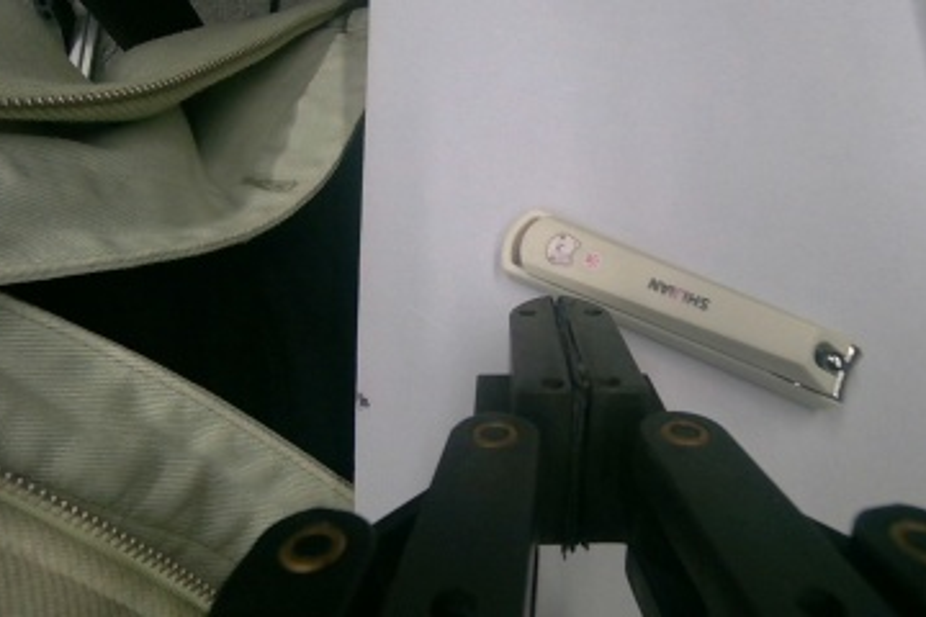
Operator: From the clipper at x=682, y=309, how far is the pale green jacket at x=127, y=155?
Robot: roughly 18.1 centimetres
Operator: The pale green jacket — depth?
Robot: roughly 18.0 centimetres
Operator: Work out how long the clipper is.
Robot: roughly 7.0 centimetres
